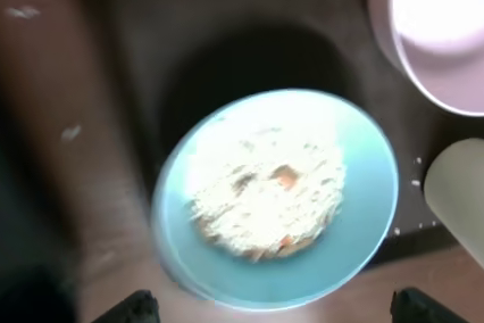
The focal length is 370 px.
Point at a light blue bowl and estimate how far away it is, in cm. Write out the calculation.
Position in the image: (273, 284)
Opposite edges: (153, 200), (397, 200)
Apparent span = 397 − 153 = 244 px
Real span ≈ 12.5 cm
Distance from the camera = focal length × real span / apparent span = 370 × 12.5 / 244 = 19.0 cm
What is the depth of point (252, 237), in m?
0.214
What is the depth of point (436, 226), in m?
0.265
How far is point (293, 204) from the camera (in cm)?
21.3
